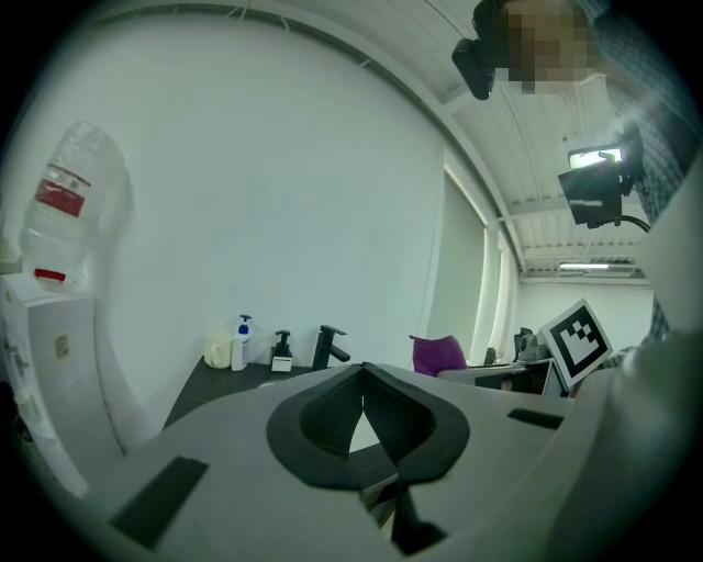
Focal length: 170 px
Which one is farther, camera-wise: the dispenser near 282,351 or the spot at 446,248?
=> the spot at 446,248
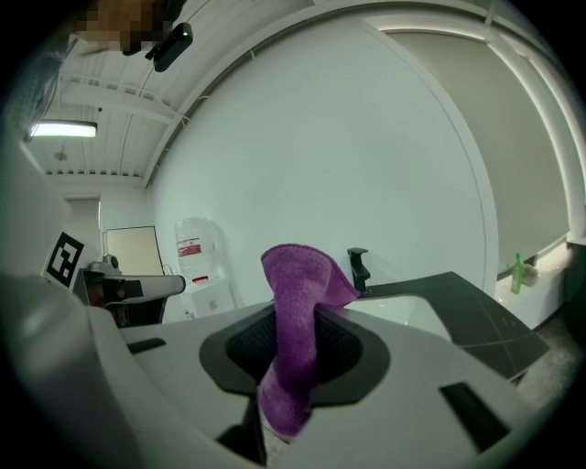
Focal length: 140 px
Which one is farther, camera-wise: the cloth near 298,284 or the spot at 212,280?
=> the spot at 212,280
